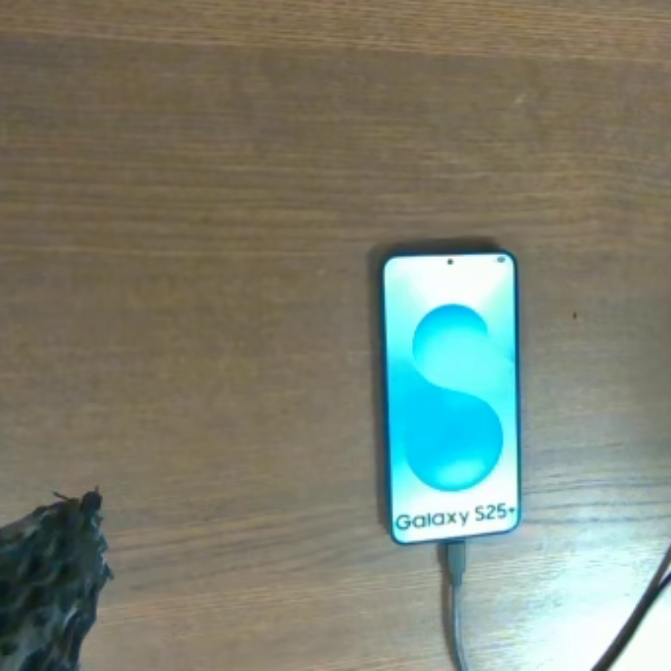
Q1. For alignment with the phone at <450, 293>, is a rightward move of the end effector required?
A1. yes

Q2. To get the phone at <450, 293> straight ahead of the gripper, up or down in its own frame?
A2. It's down in the gripper's frame.

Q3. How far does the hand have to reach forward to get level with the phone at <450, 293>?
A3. Looks like 10 inches.

